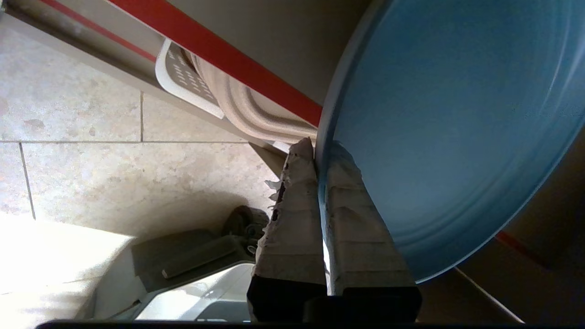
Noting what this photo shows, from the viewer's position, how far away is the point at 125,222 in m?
0.632

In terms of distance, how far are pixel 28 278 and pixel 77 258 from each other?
3.47 inches

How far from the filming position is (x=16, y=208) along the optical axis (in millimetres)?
525

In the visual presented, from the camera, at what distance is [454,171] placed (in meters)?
0.214

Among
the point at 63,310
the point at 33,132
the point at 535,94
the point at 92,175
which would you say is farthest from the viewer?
the point at 63,310

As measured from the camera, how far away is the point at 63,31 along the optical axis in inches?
14.57

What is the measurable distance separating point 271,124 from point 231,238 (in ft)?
1.204

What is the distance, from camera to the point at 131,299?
48.9 centimetres

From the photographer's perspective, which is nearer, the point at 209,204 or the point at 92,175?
the point at 92,175

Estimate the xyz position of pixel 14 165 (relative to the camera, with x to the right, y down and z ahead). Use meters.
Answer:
(-0.466, -0.005, 0.495)

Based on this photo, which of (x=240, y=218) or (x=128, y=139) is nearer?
(x=128, y=139)

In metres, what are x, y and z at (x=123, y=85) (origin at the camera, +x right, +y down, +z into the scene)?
(-0.295, -0.146, 0.516)

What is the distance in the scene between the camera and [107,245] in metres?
0.635

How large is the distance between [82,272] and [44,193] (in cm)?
20.5

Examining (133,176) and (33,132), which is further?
(133,176)

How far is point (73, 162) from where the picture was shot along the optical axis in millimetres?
533

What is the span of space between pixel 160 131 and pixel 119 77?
178 millimetres

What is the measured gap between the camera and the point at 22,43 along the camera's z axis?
43.1 cm

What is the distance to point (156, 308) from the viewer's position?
484mm

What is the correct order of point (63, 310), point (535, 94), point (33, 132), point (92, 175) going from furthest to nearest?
1. point (63, 310)
2. point (92, 175)
3. point (33, 132)
4. point (535, 94)

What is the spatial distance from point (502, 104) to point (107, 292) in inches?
27.53

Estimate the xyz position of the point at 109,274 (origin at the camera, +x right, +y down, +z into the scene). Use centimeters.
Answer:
(-39.0, 22.6, 62.8)

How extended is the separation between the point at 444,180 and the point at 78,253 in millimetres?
705
